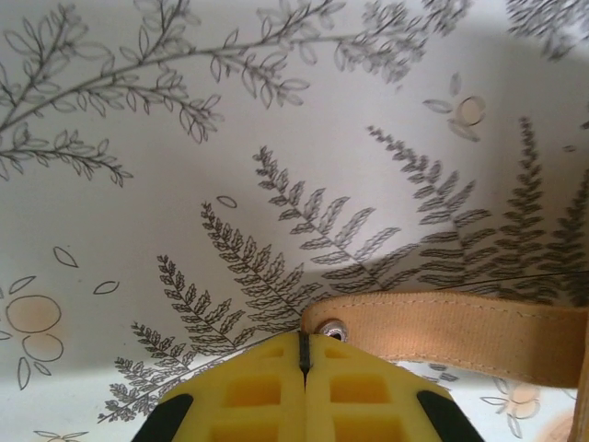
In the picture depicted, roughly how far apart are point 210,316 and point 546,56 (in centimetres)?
11.3

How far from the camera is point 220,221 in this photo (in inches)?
3.64

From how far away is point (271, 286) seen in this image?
0.326 feet

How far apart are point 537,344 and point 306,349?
7.1 cm

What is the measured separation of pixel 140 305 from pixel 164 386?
2.7cm

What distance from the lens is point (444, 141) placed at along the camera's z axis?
95mm

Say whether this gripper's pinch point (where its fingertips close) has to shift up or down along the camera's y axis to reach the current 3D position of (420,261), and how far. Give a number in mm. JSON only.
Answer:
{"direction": "up", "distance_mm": 23}

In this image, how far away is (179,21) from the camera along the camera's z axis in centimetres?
7.9

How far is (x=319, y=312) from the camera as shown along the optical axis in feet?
0.331

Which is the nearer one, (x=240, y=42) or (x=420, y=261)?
(x=240, y=42)

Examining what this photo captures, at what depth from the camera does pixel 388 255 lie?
10.2 centimetres

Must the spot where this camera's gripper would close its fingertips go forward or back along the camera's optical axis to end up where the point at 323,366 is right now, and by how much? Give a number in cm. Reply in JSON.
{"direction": "back", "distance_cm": 2.2}

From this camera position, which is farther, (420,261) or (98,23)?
(420,261)

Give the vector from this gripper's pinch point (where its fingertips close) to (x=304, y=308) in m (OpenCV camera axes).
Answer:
(0.000, -0.009, 0.009)

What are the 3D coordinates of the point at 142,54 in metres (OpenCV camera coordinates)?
(-0.035, -0.037, 0.079)

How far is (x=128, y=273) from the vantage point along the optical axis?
0.093 metres

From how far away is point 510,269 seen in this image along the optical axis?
0.110m

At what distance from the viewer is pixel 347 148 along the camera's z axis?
92 mm

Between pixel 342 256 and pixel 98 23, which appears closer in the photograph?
pixel 98 23

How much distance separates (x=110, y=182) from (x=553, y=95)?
11.8 cm

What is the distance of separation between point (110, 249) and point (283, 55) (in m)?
0.064

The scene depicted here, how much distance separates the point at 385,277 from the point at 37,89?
98 millimetres

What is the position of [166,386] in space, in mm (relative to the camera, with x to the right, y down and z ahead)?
(-38, 48, 103)

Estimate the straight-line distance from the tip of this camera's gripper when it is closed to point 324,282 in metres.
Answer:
0.020

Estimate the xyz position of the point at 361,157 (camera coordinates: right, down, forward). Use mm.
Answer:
(17, -17, 93)
